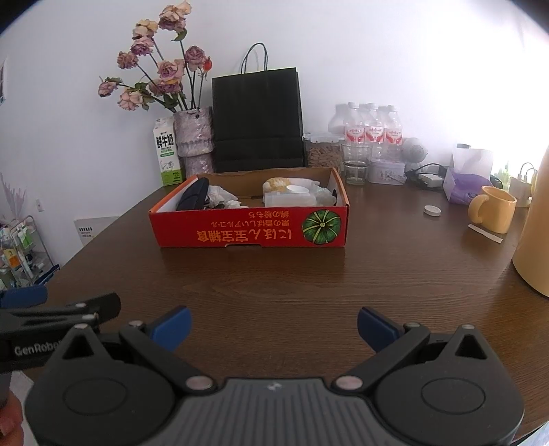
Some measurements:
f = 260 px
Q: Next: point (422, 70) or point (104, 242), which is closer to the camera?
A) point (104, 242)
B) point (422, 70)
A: A) point (104, 242)
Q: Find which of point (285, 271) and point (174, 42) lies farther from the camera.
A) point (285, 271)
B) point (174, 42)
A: B) point (174, 42)
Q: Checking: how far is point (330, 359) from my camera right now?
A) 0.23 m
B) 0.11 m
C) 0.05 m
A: A) 0.23 m
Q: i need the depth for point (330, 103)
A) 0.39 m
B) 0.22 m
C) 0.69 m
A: C) 0.69 m
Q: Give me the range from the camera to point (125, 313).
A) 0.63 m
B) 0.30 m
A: B) 0.30 m
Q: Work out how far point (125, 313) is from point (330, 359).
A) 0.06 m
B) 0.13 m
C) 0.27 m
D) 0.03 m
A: C) 0.27 m
